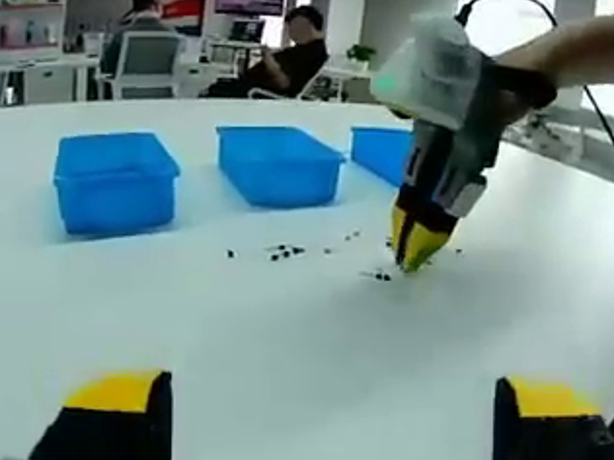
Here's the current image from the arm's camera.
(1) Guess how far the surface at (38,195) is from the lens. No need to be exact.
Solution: approximately 395 millimeters
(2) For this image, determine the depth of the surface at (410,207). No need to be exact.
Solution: approximately 341 millimeters
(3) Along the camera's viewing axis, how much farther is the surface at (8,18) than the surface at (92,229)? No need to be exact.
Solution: approximately 2316 millimeters
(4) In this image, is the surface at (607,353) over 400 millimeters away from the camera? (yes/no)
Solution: no
